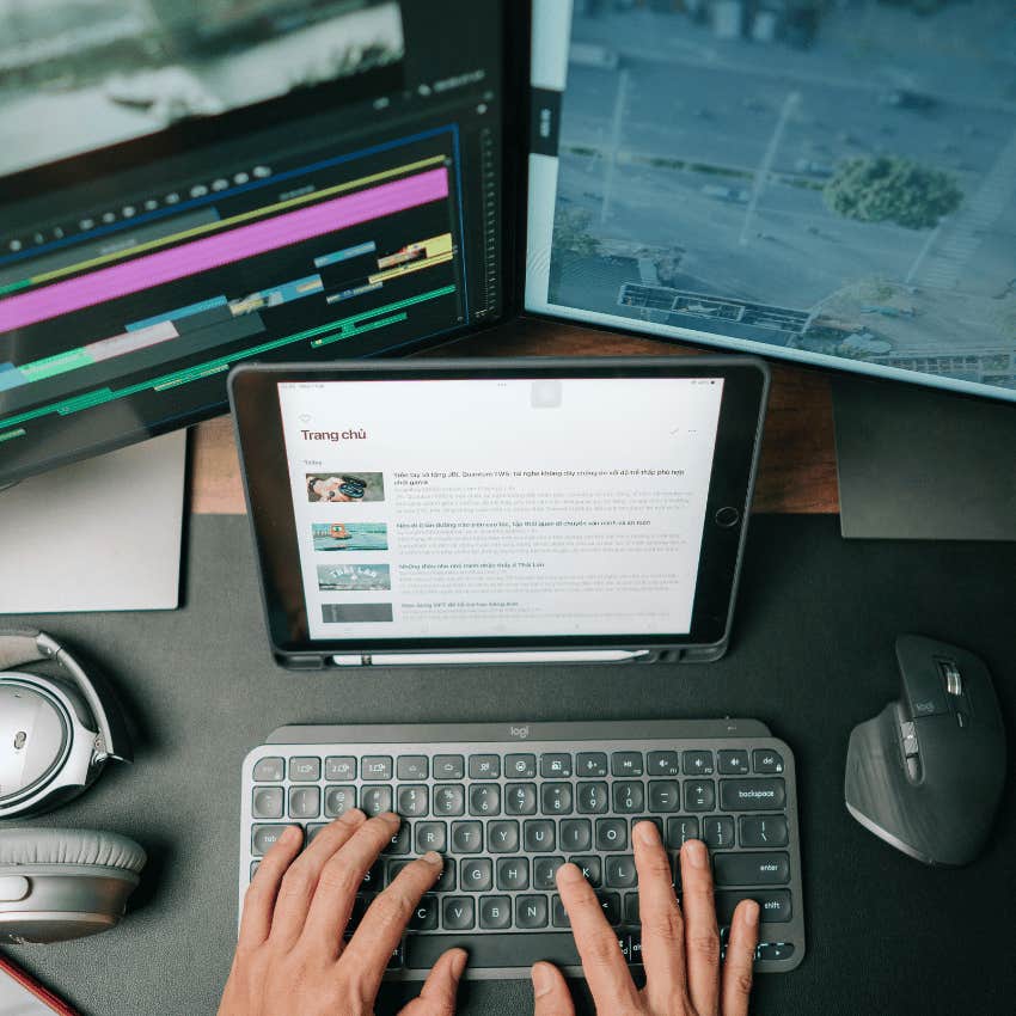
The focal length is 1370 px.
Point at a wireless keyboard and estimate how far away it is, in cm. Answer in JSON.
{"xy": [542, 825], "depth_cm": 72.5}
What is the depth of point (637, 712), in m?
0.761
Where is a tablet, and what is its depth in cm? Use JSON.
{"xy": [497, 505], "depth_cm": 70.6}
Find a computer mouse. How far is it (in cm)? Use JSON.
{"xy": [930, 757], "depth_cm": 72.2}
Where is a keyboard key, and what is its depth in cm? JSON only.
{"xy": [495, 949], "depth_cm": 70.6}
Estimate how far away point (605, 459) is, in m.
0.692
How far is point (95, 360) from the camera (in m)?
0.692
